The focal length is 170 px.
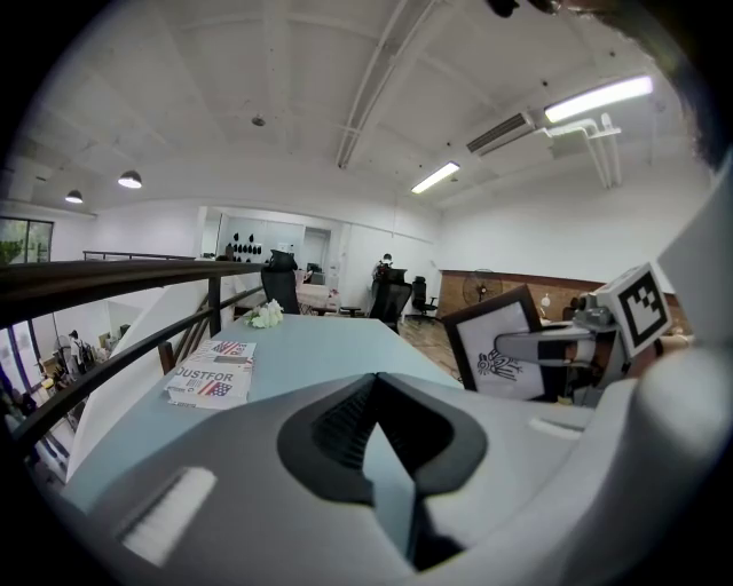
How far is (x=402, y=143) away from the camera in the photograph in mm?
2423

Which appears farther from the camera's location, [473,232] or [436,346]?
[473,232]

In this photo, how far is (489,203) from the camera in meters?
2.926

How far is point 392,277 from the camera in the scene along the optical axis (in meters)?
1.841

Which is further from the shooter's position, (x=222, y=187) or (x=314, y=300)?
(x=222, y=187)

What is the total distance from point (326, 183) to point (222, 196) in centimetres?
216.9

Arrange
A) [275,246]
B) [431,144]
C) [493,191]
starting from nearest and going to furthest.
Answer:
[431,144] → [493,191] → [275,246]

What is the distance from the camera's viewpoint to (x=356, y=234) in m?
3.656

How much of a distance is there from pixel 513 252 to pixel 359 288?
315.3cm

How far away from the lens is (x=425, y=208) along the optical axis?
13.347 feet

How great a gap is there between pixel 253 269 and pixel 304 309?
85.5 cm

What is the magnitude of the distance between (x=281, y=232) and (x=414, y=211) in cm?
364.6

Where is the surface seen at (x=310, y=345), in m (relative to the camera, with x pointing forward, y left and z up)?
(0.601, 0.214, -0.205)

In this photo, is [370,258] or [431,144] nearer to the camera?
[431,144]

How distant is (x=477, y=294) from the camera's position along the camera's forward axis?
10.377 ft

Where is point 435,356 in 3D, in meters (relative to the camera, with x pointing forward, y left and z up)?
(2.239, -0.934, -0.941)

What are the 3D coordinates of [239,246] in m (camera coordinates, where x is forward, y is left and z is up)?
(4.102, 3.621, 1.209)

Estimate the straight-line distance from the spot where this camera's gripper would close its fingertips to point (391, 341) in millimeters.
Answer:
670

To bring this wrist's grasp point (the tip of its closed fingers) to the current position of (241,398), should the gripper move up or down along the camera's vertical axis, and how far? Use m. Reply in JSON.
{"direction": "down", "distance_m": 0.155}

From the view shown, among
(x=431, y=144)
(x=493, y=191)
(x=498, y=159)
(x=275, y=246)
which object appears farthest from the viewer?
(x=275, y=246)

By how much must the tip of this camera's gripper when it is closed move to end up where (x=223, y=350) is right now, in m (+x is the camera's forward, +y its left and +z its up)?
(0.260, 0.400, -0.112)

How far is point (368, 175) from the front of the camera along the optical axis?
3.491 meters

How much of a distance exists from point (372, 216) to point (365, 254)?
2.826ft

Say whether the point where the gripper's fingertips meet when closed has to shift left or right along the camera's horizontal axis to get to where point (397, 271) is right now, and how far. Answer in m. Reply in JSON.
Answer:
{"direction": "right", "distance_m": 0.298}

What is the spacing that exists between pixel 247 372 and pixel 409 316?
410.7cm

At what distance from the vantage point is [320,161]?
3.108 meters

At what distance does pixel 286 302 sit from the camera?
1.322 meters
